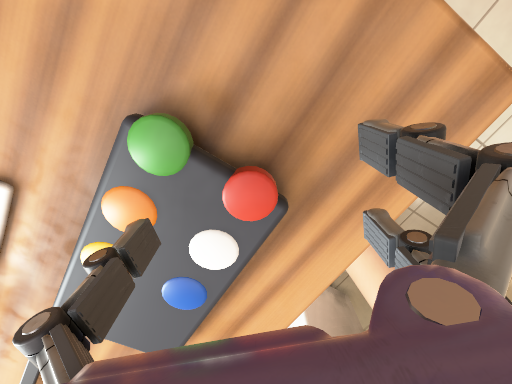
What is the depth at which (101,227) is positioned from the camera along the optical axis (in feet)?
0.641

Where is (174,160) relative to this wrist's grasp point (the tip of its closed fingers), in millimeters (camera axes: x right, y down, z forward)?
(-57, -33, 23)

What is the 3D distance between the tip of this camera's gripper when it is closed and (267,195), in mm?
38

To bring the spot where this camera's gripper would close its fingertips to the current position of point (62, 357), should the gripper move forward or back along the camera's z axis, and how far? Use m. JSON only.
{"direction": "back", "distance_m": 0.076}

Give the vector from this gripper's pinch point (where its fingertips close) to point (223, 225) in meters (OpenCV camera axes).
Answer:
(-0.026, 0.017, 0.049)

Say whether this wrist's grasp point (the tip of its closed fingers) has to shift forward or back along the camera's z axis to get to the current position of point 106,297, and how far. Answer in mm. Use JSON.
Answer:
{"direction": "back", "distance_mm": 44}

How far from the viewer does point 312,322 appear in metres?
1.057

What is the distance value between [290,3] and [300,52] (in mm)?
29

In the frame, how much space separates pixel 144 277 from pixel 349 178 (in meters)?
0.204

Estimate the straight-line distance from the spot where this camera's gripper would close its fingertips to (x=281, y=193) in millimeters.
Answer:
70

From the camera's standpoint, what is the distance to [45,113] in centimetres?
18.1

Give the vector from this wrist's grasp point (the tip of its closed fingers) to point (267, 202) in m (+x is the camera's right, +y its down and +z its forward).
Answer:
(0.010, -0.002, 0.039)

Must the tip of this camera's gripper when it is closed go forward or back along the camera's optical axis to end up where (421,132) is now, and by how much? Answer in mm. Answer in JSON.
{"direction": "back", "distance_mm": 57}

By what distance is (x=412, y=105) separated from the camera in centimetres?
18.2

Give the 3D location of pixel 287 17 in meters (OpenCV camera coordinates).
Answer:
(0.021, -0.115, 0.158)

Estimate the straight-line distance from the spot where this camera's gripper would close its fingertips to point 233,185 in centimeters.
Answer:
3.9

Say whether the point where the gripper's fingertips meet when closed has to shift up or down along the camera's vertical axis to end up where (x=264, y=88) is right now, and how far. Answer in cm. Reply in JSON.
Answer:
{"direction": "up", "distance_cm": 8.6}

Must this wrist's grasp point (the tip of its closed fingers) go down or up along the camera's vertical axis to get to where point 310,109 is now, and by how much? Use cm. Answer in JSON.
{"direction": "up", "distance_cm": 7.3}

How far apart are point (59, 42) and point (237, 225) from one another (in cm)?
17.8

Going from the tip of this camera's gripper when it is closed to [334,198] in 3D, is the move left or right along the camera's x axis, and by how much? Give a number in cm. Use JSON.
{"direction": "right", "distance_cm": 7.1}
